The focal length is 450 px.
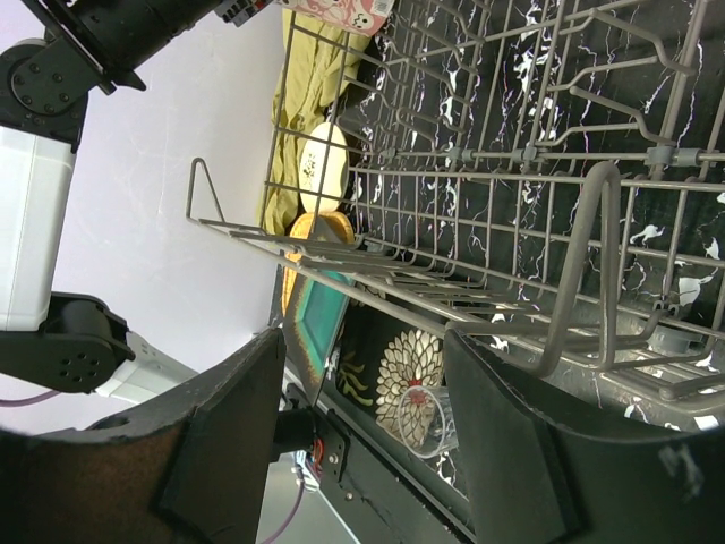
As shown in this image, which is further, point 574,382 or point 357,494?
point 357,494

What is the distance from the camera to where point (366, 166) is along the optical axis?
0.633 m

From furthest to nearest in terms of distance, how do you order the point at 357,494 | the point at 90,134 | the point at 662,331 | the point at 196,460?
the point at 90,134 → the point at 357,494 → the point at 662,331 → the point at 196,460

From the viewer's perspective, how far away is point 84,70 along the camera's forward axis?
32.4cm

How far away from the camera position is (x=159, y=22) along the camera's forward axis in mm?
343

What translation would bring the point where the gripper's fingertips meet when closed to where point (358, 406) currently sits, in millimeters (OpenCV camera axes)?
(-9, 145, 416)

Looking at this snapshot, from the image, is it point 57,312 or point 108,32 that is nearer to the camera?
point 108,32

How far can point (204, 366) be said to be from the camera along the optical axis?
35.91 inches

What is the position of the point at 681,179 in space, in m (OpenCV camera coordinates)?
(0.218, -0.068, 0.304)

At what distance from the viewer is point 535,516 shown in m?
0.068

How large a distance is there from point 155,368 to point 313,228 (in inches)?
11.91

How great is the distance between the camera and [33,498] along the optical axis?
0.042 metres

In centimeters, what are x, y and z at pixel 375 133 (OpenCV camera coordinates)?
(1.2, -20.1, 61.9)

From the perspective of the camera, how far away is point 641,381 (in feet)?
0.591

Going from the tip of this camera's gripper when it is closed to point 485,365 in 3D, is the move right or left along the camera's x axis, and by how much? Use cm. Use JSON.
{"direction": "right", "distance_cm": 3.0}

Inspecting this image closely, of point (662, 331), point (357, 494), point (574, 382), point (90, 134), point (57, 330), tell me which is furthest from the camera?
point (90, 134)

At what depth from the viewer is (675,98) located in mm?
305

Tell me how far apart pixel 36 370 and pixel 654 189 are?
0.543 metres

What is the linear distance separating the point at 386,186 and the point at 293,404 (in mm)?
391

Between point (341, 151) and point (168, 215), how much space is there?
357 millimetres

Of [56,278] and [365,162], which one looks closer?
[365,162]

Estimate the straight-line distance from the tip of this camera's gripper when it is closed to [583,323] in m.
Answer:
0.267

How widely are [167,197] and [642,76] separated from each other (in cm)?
73.1

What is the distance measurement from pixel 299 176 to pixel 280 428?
0.414 metres

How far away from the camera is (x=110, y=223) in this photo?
2.469 feet

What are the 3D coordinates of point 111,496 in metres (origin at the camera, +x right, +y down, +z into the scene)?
(-0.031, 0.027, 0.054)

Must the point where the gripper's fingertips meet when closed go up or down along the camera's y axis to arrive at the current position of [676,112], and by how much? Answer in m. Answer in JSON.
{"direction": "up", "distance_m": 0.128}
